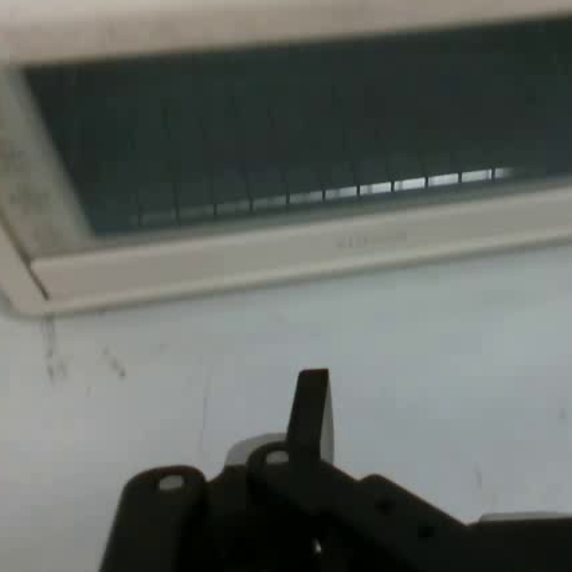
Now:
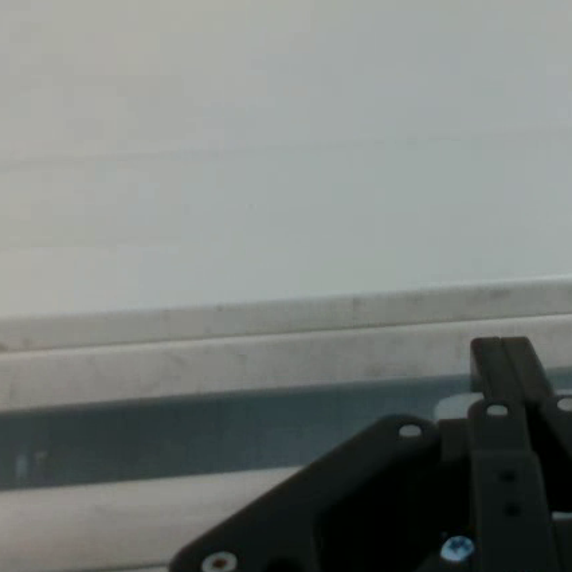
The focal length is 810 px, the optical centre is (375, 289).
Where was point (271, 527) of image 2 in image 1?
on the gripper
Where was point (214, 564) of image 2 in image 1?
on the gripper
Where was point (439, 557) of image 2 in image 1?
on the gripper
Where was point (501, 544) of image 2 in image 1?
on the gripper
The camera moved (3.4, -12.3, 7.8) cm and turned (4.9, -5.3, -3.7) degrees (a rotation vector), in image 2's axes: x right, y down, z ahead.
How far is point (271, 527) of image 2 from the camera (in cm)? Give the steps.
Same point in image 1: it moves with the camera, so can't triangulate
Estimated depth ≈ 11.5 cm
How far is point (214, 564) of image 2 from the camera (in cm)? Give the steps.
Same point in image 1: it moves with the camera, so can't triangulate
Estimated depth ≈ 10.7 cm
